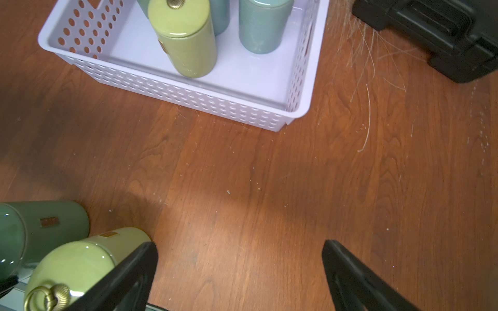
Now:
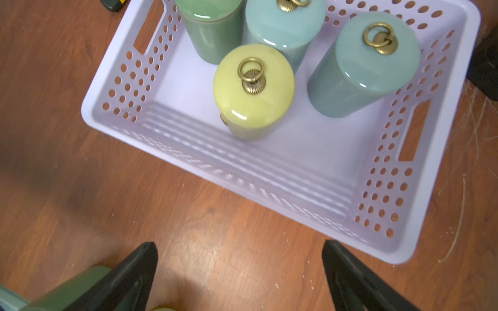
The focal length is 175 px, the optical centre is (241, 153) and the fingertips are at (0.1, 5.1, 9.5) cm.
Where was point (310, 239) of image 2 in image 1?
[253, 149]
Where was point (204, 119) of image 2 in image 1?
[155, 66]
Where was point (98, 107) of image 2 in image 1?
[53, 38]
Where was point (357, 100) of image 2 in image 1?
[274, 22]
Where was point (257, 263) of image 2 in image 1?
[209, 176]
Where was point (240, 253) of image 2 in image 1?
[194, 170]
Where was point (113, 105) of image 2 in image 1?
[69, 43]
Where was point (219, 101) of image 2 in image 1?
[154, 25]
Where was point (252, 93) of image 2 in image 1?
[176, 8]
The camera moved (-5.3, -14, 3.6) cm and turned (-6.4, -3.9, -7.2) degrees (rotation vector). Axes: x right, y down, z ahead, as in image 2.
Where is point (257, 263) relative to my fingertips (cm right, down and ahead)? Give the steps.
Match in image 1: (209, 176)
Lens distortion: small
With the camera's turn undone = (209, 176) rotated by (6.4, 3.9, 7.2) degrees = (220, 153)
Disparity in y = 153 - 263 = -110 px
Pixels from centre = 153 - 153 = 0 px
Depth = (focal length * move down - pixels from centre * move ahead) / disparity = (175 * (-14) - 0 * 3.6) / (-110) = (-2450 - 0) / (-110) = -2450 / (-110) = 22.3 cm
Right of the camera ~ 2.0 cm
Down from the camera ~ 13.2 cm
From the fingertips = (right, down, depth) - fingertips = (2.0, 13.2, 22.3) - (0.1, 5.1, 9.5) = (1.9, 8.1, 12.8) cm
Between the fingers? no
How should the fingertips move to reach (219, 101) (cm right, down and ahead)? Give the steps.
Match in image 1: (154, 25)
Lens distortion: small
With the camera's turn undone = (154, 25) rotated by (6.4, 3.9, 7.2) degrees = (180, -14)
Disparity in y = -14 - 101 = -115 px
Pixels from centre = -14 - 153 = -167 px
Depth = (focal length * move down - pixels from centre * move ahead) / disparity = (175 * (-14) - (-167) * 3.6) / (-115) = (-2450 - (-601.2)) / (-115) = -1848.8 / (-115) = 16.1 cm
Right of the camera ~ -2.1 cm
Down from the camera ~ -4.4 cm
From the fingertips = (right, down, depth) - fingertips = (-2.1, -4.4, 16.1) - (0.1, 5.1, 9.5) = (-2.2, -9.5, 6.6) cm
Between the fingers? no
